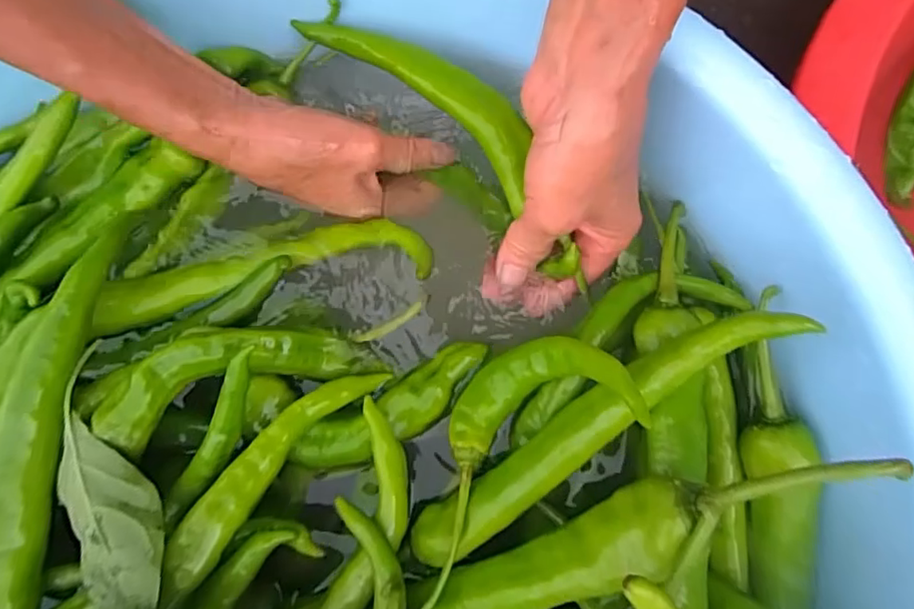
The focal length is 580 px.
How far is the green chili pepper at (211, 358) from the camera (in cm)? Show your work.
Edge pixels: (96, 436), (357, 343)
Actual span ≈ 12.8 cm
Span in the image = √((357 - 96)² + (436 - 343)²) = 277 px
Distance from the camera = focal length · actual span / span in the image = 580 · 12.8 / 277 = 26.8 cm
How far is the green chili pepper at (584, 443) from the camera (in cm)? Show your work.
Edge pixels: (413, 554), (794, 313)
Actual span ≈ 18.9 cm
Span in the image = √((794 - 413)² + (554 - 313)²) = 451 px
Distance from the camera = focal length · actual span / span in the image = 580 · 18.9 / 451 = 24.3 cm
